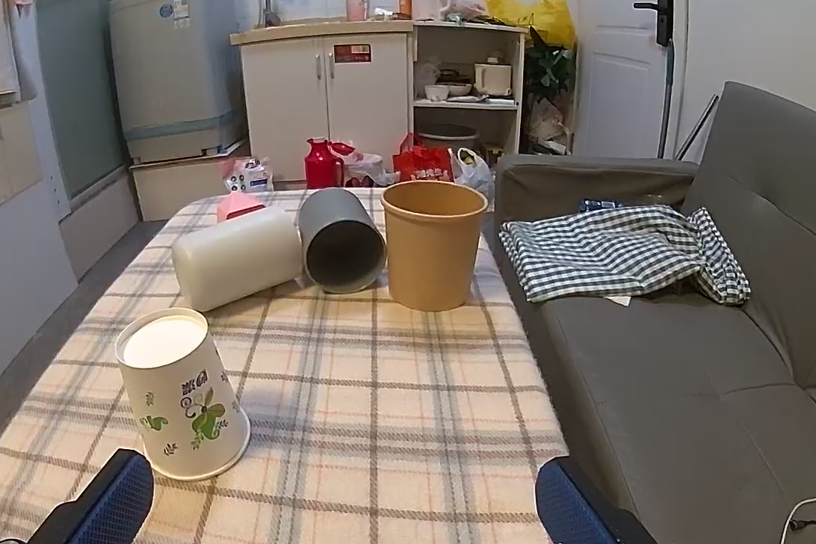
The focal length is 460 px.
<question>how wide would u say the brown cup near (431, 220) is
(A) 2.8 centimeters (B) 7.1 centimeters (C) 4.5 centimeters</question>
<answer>B</answer>
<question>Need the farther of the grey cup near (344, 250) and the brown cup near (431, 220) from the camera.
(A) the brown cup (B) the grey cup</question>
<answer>B</answer>
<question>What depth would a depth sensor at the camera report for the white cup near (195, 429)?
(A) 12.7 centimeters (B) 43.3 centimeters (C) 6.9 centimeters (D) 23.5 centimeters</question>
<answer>D</answer>
